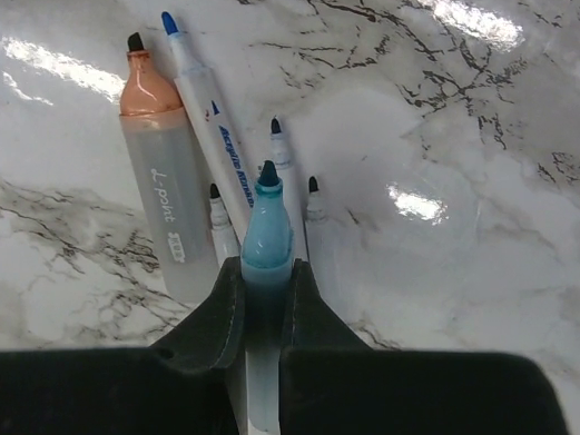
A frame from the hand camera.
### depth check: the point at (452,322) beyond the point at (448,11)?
Yes.

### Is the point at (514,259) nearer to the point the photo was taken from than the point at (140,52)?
No.

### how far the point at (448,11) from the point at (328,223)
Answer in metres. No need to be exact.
0.08

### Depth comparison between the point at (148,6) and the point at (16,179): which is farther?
point at (16,179)

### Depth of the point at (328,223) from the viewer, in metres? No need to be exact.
0.17

